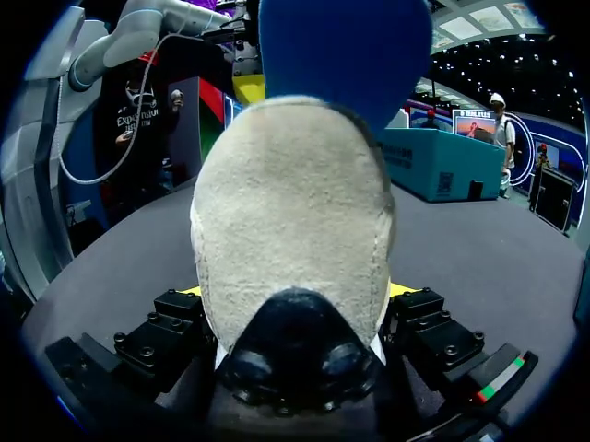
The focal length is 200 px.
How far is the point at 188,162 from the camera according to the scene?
409.7cm

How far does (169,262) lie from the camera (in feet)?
0.55

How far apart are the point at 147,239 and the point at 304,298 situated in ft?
0.87

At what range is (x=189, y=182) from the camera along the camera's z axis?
1.753 ft

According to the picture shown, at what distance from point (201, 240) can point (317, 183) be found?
4.2cm

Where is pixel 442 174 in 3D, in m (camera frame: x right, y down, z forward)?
(0.273, -0.072, 0.294)

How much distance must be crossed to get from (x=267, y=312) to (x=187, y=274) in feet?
0.47

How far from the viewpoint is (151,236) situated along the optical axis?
22.1cm

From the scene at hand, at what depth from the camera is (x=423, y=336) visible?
0.156 feet

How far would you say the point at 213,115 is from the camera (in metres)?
4.45

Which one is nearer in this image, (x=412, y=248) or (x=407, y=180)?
(x=412, y=248)

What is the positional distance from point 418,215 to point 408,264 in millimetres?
137

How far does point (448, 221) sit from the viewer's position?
240 mm

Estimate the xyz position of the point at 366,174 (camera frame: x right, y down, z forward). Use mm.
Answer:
(21, -12, 58)

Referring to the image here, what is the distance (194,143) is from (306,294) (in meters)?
5.03

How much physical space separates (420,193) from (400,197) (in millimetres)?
49

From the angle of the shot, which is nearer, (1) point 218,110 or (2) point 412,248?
(2) point 412,248

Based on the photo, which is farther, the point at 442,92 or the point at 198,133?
the point at 442,92

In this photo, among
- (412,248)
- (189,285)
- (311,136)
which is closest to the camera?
(311,136)

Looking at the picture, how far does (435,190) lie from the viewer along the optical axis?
0.31 m

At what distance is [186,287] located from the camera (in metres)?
0.14

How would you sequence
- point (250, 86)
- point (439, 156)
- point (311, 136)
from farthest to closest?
point (439, 156), point (250, 86), point (311, 136)

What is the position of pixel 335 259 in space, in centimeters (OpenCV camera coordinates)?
(1.1, 1.4, 5.6)
